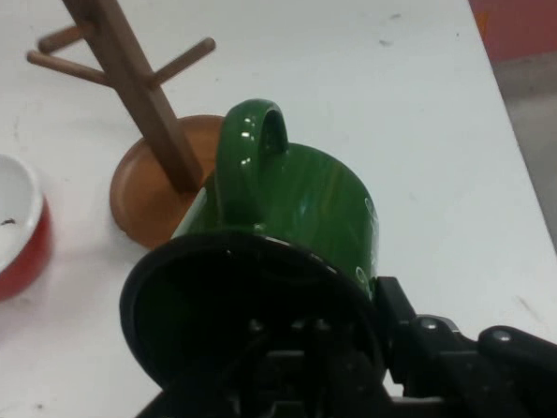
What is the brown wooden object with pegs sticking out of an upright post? It is a wooden mug rack with a round base.
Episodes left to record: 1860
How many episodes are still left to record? There are 1860 episodes left to record.
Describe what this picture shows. A black robotic gripper is at a green mug with a dark rim, next to a wooden mug rack and a red and white cup on a white table.
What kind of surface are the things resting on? A white tabletop
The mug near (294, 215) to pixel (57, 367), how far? About 14.9 inches
